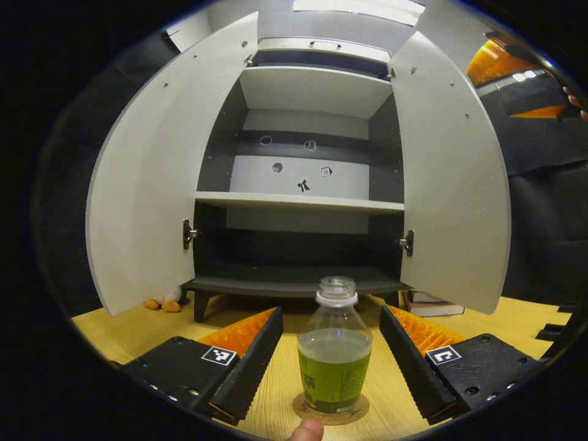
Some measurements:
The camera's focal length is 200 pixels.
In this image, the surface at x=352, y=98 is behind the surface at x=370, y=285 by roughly 15.2cm.
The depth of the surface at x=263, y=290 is 37.1cm.
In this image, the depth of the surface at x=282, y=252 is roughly 63.9cm.
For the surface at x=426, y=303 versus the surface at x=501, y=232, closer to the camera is the surface at x=501, y=232.
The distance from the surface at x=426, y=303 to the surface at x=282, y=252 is 47.5cm.
